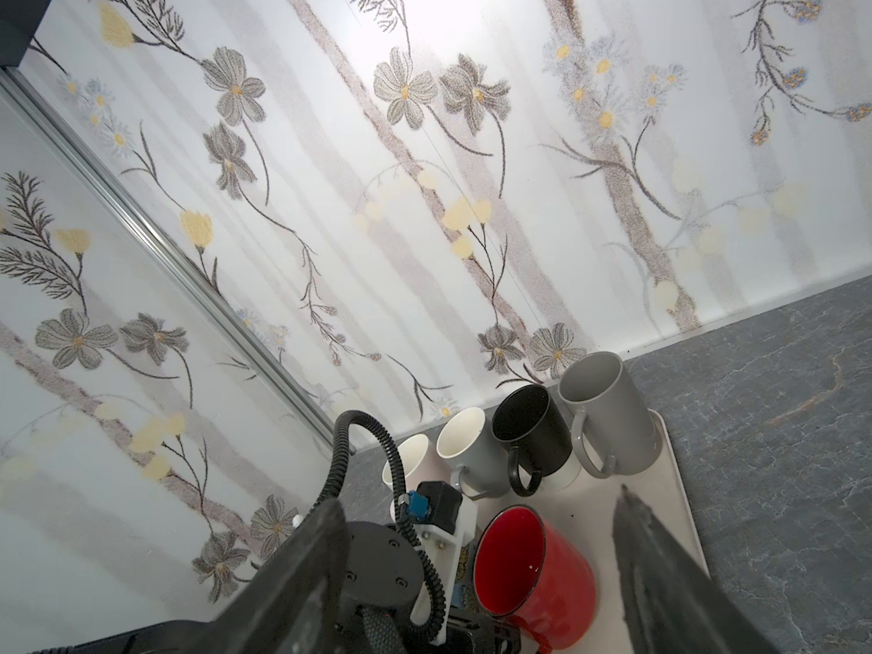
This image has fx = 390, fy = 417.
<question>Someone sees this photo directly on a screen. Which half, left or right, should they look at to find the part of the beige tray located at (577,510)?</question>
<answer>right</answer>
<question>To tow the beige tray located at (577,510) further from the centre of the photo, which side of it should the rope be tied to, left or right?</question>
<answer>right</answer>
